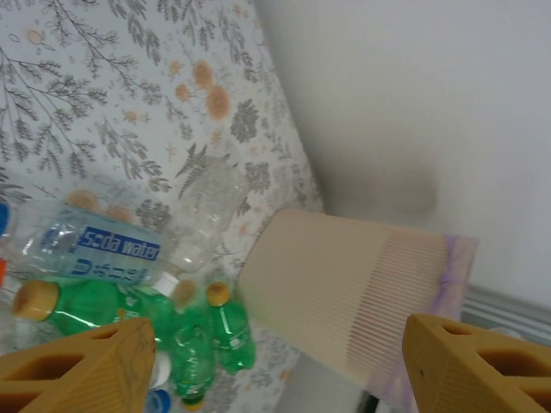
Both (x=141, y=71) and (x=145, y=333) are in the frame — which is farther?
(x=141, y=71)

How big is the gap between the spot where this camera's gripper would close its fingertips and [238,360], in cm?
44.1

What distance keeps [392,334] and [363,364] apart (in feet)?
0.187

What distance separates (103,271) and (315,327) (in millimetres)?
280

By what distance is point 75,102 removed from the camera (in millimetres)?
290

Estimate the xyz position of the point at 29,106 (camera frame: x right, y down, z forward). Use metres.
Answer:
(-0.190, -0.079, 0.263)

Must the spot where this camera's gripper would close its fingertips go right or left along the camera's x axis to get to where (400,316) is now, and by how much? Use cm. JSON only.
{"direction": "right", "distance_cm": 15.0}

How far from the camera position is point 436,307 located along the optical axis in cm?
38.5

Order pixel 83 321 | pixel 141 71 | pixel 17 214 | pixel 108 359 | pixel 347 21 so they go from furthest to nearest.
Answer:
1. pixel 347 21
2. pixel 141 71
3. pixel 83 321
4. pixel 17 214
5. pixel 108 359

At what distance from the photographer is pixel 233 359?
486 mm

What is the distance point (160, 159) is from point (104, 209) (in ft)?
0.264

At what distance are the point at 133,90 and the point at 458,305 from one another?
0.417 m

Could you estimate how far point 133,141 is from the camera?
343 millimetres

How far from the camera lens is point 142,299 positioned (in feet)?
1.096

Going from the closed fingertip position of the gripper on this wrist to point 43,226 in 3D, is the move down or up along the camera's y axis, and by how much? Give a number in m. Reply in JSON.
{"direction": "up", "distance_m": 0.020}

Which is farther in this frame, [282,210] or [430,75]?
[282,210]

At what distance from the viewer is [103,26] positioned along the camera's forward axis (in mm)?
296

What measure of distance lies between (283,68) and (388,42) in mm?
180

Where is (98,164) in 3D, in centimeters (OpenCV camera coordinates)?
(-16.4, -4.0, 31.8)

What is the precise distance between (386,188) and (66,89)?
57.6cm

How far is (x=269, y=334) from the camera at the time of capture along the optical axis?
0.669 m

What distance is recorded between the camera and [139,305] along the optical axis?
1.063 ft

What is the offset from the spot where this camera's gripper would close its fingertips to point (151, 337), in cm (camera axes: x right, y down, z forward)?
(-3.6, 0.2, 0.1)

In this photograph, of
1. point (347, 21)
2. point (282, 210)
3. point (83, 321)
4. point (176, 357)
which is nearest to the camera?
point (83, 321)

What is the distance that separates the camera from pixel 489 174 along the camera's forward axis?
0.535m

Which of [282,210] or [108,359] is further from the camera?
[282,210]

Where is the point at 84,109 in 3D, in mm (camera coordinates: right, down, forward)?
(-165, -86, 297)
